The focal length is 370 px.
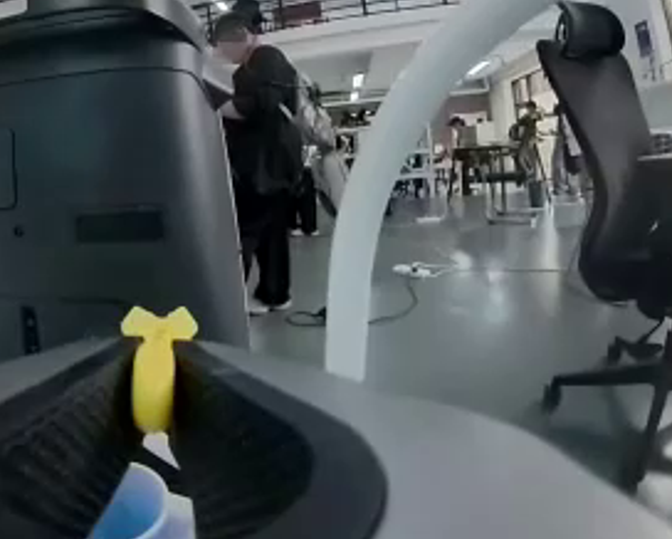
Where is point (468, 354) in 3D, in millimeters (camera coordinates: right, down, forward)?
(523, 339, 1622)

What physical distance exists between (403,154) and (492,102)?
19.062ft

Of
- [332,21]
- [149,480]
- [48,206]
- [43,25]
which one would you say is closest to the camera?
[149,480]

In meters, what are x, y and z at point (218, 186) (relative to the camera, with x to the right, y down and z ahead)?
(-0.163, -0.116, 0.517)

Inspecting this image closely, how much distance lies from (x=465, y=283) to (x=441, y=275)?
0.624 ft

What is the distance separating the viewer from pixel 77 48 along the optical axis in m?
0.335

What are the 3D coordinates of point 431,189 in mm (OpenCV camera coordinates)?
(1321, -1030, 5382)

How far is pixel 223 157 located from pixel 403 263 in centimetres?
239.5

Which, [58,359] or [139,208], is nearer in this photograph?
[58,359]

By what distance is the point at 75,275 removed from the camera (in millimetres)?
412

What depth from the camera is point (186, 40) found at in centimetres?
41.9

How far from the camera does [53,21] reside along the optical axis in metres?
0.282

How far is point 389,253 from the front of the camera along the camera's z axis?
3093 millimetres

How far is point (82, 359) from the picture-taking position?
3.24 inches

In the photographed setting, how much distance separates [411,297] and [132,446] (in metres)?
2.163

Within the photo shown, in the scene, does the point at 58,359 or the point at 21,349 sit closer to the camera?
the point at 58,359

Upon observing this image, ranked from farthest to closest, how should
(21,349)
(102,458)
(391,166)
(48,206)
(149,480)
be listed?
1. (21,349)
2. (48,206)
3. (149,480)
4. (391,166)
5. (102,458)

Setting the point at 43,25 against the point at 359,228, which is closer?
the point at 359,228

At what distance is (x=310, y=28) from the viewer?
187.04 inches

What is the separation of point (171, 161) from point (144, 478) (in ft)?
1.170

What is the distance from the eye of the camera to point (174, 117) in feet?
1.391

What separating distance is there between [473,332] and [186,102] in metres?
1.650

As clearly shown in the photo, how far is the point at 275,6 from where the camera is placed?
493.8cm
